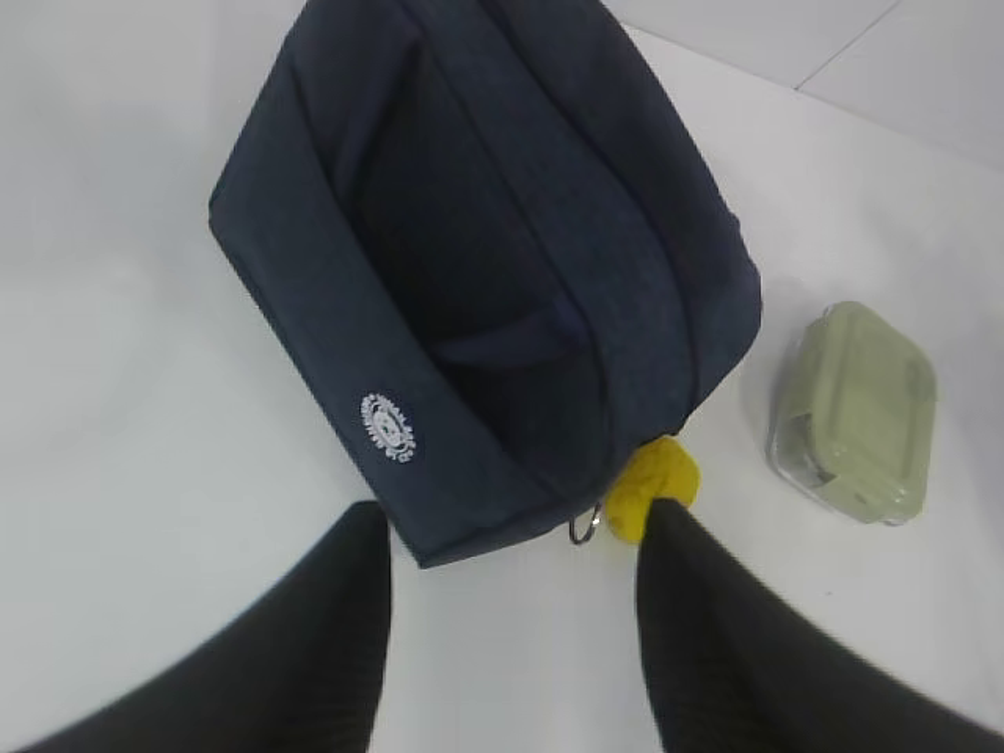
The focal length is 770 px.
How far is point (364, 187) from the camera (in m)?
0.303
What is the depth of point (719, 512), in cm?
48.7
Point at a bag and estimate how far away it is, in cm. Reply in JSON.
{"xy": [472, 218], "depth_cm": 26.0}
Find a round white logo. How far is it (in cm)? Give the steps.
Location: (385, 422)
Endpoints: (369, 394), (406, 461)
Size in pixels = sqrt((406 - 369)^2 + (461 - 394)^2) = 77 px
Actual size: about 3.3 cm
Depth = focal length * actual size / size in pixels = 770 * 3.3 / 77 = 33.0 cm
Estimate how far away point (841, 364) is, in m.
0.501
